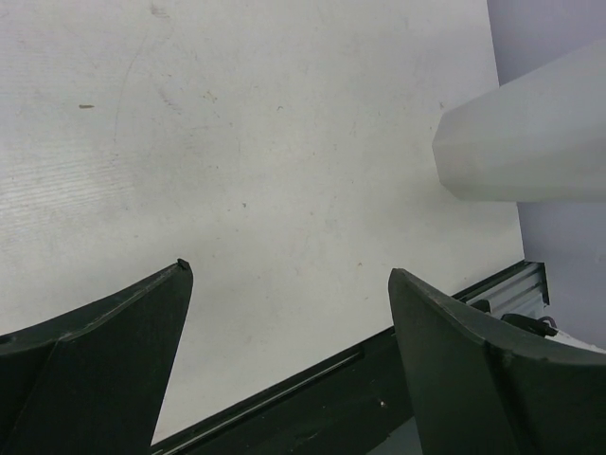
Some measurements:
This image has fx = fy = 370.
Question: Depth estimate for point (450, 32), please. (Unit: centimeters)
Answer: about 63.4 cm

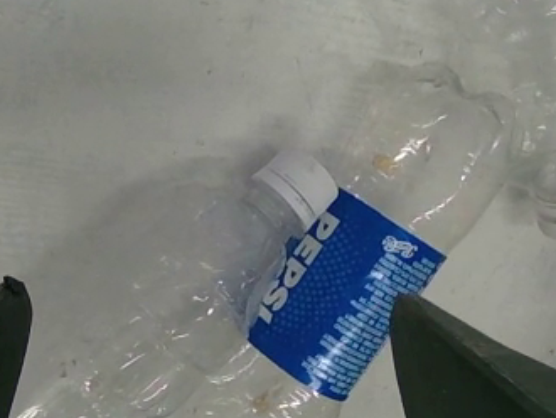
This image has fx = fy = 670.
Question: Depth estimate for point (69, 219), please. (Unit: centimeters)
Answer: about 25.6 cm

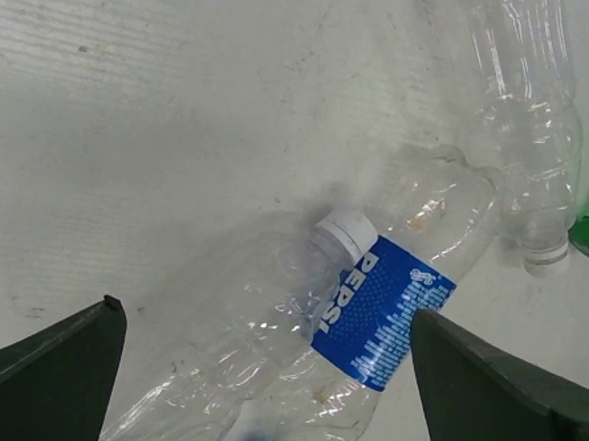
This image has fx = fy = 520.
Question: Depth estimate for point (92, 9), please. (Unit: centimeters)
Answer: about 23.7 cm

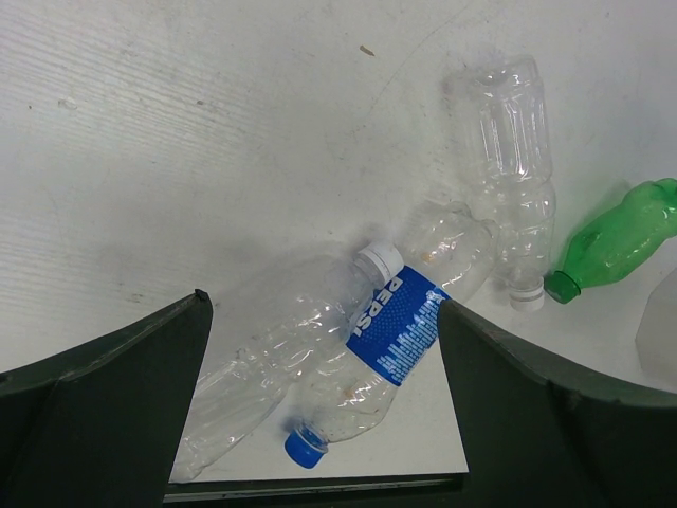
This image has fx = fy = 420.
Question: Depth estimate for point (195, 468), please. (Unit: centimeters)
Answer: about 25.9 cm

